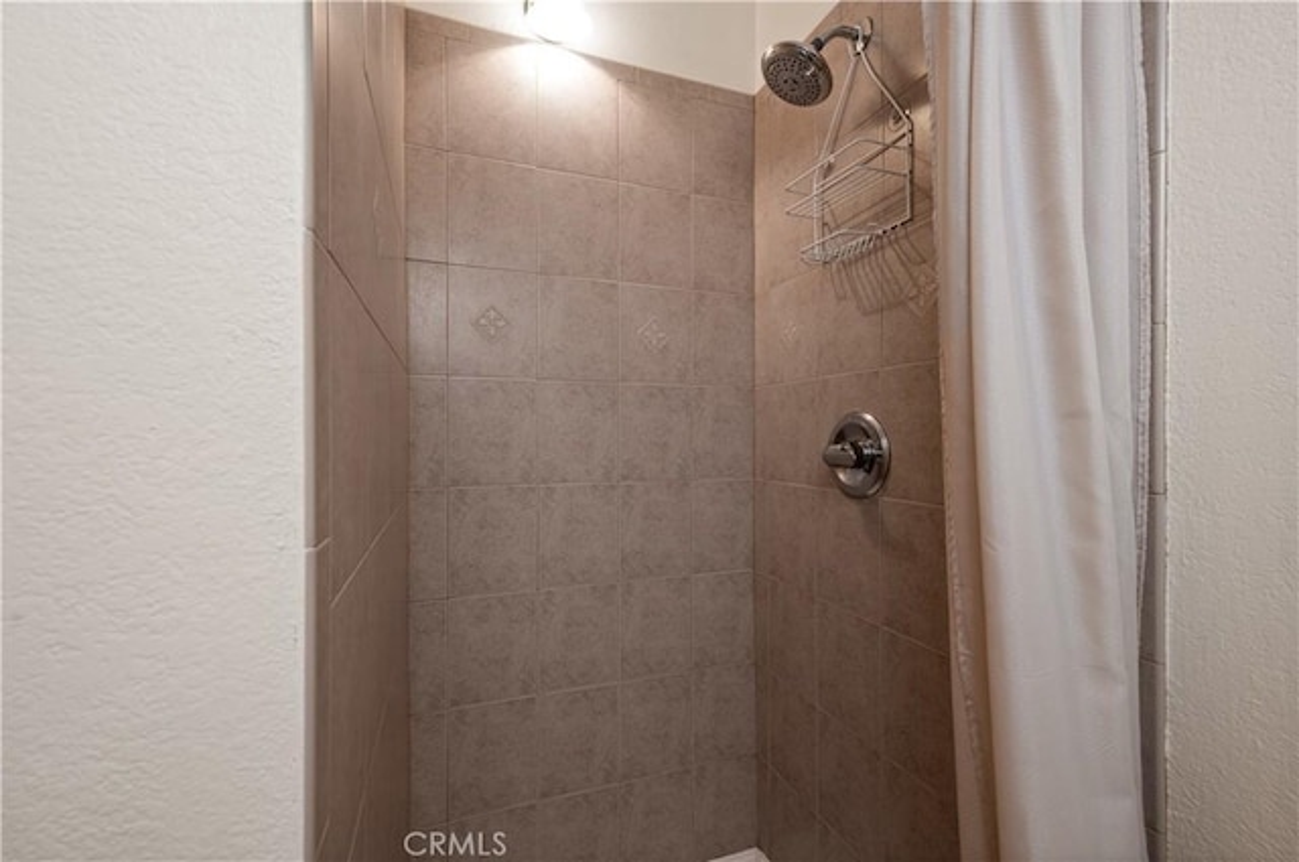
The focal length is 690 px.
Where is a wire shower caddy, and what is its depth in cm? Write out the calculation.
Pixel: (857, 177)
Endpoints: (837, 262), (869, 19)
Apparent size = sqrt((869 - 837)^2 + (262 - 19)^2) = 245 px
Actual size: about 47.7 cm
Distance from the camera = focal length * actual size / apparent size = 690 * 47.7 / 245 = 134.3 cm
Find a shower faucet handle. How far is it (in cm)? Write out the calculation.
Pixel: (857, 455)
Endpoints: (855, 412), (861, 495)
Apparent size = sqrt((861 - 855)^2 + (495 - 412)^2) = 83 px
Actual size: about 15.9 cm
Distance from the camera = focal length * actual size / apparent size = 690 * 15.9 / 83 = 132.2 cm
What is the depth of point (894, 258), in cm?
127.2
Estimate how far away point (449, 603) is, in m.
1.43
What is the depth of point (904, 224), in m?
1.24
